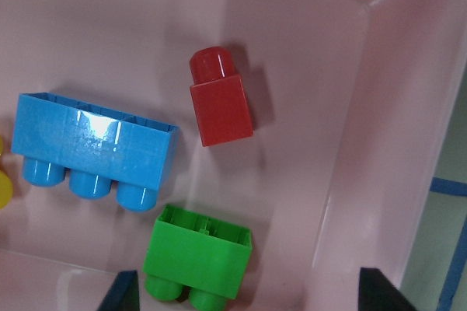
[request] How far is the red block at (217, 91) from the tool's pointing line, up or down, in the wrist camera image (m)? No need to be exact.
[reply] 0.08 metres up.
[request] Is the green block at (198, 252) inside 0.1 metres of the manipulator's finger tips?
[reply] Yes.
[request] Where's the red block at (217, 91) relative to the claw, left or right?
[reply] Left.
[request] Along the gripper's pointing direction, how far is the fingertip plane from the red block at (217, 91) (m)? No need to be exact.
[reply] 0.06 metres.
